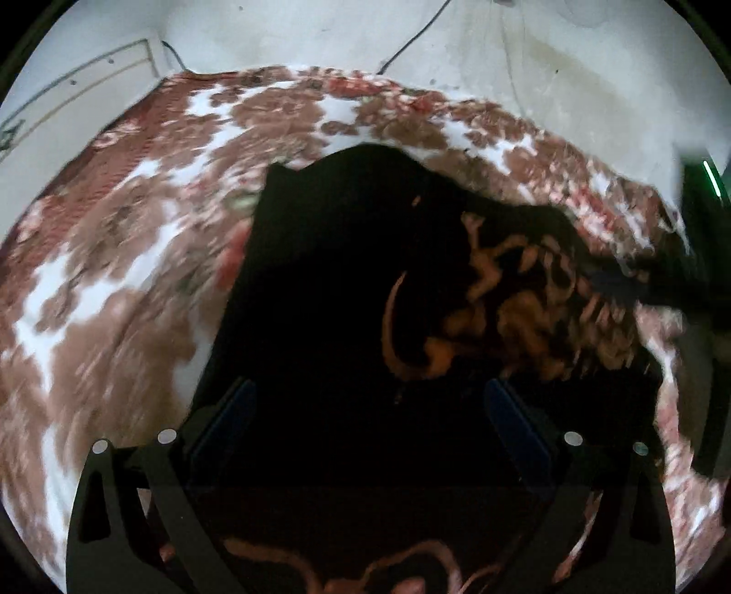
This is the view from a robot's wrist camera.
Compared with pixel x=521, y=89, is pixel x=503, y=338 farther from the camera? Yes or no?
no
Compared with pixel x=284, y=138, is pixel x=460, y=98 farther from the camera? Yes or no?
yes
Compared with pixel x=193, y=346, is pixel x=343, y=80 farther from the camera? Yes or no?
yes
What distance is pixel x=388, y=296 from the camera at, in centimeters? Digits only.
23
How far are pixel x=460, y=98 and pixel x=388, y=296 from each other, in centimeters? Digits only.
67
